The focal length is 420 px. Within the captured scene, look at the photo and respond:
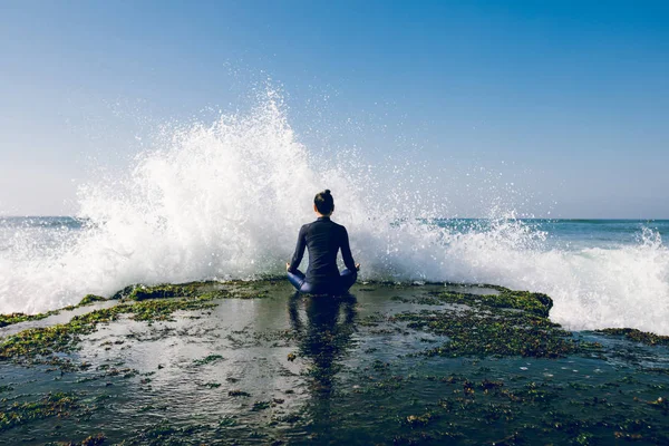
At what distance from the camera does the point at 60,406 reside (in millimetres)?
3998

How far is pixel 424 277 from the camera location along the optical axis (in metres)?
12.3

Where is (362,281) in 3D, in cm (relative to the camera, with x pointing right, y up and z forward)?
(81, -167, 1205)

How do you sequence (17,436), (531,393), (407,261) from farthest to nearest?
(407,261) > (531,393) > (17,436)

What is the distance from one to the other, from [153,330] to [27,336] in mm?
1772

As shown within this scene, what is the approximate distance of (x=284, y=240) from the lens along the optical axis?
43.1 ft

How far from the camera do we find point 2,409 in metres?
3.96

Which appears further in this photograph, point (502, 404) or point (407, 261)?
point (407, 261)

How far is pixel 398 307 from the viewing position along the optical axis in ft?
28.2

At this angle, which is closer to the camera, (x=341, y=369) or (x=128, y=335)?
(x=341, y=369)

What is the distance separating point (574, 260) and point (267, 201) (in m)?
16.8

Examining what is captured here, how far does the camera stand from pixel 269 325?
23.3ft

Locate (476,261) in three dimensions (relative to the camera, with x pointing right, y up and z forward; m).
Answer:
(4.38, -1.19, 13.05)

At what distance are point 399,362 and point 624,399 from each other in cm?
229

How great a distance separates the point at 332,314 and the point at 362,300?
164 cm

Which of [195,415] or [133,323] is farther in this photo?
[133,323]

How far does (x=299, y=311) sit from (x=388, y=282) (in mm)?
4403

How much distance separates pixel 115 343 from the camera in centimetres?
609

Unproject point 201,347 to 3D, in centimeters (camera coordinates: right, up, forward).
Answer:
(-185, -173, 588)

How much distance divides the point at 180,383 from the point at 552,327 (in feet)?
19.4

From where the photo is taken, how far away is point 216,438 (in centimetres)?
339

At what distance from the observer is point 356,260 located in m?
12.8

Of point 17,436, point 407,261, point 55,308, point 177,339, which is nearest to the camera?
point 17,436
